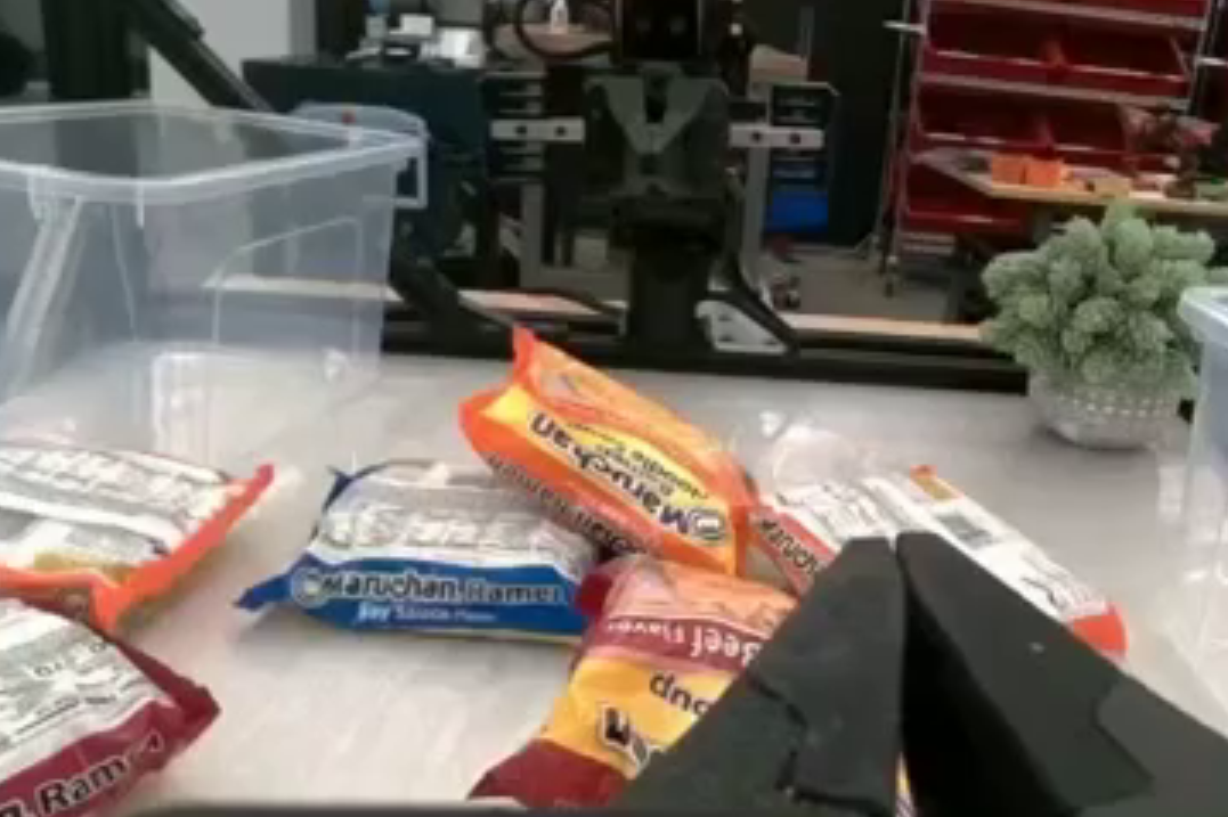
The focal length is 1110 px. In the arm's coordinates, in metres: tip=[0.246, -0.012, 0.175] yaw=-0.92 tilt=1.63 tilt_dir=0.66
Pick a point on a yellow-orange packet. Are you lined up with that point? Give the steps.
Yellow-orange packet: at (624, 470)
Going straight down, the gripper lands: below the image
Error right in the image ≈ -0.065 m
Error up in the image ≈ 0.329 m
Image right, in the arm's axes = (cos(yaw), sin(yaw)) = (cos(-0.92), sin(-0.92)) = (0.606, -0.796)
Image up, in the arm's axes = (-sin(yaw), cos(yaw)) = (0.796, 0.606)
Move = error right × image right + error up × image up = -0.065 × (0.606, -0.796) + 0.329 × (0.796, 0.606) = (0.222, 0.251) m
Target = tip + move = (0.246, -0.012) + (0.222, 0.251) = (0.468, 0.239) m
Distance to move = √(0.222² + 0.251²) = 0.335 m
Lined up (within 0.02 m)? 0.335 ≥ 0.02, so no
